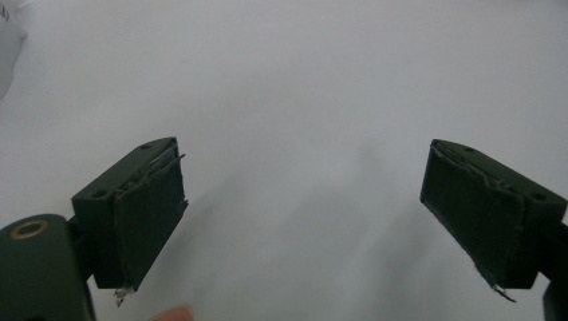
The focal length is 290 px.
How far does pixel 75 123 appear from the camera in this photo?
13.0cm

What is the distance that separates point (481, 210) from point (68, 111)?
6.45 inches

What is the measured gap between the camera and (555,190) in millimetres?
132

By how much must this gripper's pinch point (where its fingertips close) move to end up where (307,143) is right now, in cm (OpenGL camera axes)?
(0.1, 1.0, -2.2)

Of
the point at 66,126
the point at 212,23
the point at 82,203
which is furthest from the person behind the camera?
the point at 212,23

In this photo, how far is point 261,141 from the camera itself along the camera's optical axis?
0.132m

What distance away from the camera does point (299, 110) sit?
14.2 cm

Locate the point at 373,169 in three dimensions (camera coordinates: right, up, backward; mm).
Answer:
(40, -4, -130)

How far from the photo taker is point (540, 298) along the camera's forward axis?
0.109 m

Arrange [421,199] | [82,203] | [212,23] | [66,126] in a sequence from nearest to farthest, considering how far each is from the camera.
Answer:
[82,203], [421,199], [66,126], [212,23]

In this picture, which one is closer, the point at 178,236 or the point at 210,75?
the point at 178,236

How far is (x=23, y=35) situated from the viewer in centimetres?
15.2

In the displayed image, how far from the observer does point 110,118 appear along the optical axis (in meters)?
0.132

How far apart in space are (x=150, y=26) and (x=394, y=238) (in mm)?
167

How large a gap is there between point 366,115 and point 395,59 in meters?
0.047

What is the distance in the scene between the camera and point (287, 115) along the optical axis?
140mm

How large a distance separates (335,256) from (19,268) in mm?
91

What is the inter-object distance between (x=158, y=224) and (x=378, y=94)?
0.122 m

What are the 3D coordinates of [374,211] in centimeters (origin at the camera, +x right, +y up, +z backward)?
(3.7, -2.1, -12.0)

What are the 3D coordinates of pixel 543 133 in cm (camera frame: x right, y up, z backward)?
(13.2, 1.4, -14.7)

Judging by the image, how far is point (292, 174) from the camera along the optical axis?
126 mm

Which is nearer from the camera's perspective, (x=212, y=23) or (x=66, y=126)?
(x=66, y=126)

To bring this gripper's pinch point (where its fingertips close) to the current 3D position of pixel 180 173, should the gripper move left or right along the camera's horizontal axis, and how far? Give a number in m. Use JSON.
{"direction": "left", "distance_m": 0.042}

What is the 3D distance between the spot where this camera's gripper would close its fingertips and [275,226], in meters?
0.028

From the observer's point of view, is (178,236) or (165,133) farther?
(165,133)

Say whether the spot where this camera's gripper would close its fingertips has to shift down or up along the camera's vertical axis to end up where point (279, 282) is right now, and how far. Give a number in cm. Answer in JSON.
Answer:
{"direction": "down", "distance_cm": 4.2}

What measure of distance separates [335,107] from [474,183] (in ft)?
0.268
